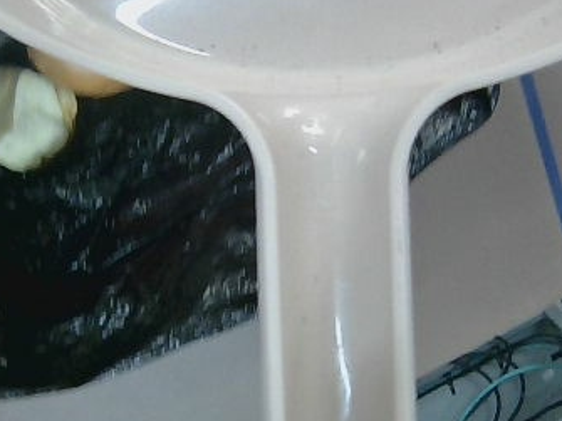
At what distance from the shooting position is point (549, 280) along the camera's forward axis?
0.60 m

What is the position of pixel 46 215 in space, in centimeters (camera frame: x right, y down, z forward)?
(-12.6, 0.3, 42.0)

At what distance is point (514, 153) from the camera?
561 millimetres

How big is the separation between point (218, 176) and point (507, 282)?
0.901ft

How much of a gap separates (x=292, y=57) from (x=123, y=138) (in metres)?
0.22

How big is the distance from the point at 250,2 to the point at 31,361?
0.29 m

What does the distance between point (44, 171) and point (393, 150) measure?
292mm

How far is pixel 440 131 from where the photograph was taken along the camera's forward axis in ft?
1.47

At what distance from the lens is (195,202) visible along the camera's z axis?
0.43m

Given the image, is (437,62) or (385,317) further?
(437,62)

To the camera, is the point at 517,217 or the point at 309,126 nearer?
the point at 309,126

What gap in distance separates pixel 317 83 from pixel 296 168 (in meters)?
0.03

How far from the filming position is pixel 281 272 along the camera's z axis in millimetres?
161

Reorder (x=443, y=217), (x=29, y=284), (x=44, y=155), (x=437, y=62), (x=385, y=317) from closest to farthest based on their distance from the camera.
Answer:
(x=385, y=317)
(x=437, y=62)
(x=44, y=155)
(x=29, y=284)
(x=443, y=217)

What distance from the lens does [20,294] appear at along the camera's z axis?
1.397ft

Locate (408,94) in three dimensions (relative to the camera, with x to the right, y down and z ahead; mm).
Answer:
(28, -25, 173)

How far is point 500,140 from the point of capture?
1.820 feet

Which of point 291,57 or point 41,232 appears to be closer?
point 291,57

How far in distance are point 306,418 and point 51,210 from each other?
0.969 ft

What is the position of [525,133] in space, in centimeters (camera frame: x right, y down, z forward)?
(17.3, -5.4, 55.7)

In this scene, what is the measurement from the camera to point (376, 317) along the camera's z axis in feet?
0.52

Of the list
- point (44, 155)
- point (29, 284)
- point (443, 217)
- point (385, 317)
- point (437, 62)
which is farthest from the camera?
point (443, 217)

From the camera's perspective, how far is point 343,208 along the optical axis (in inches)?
6.47
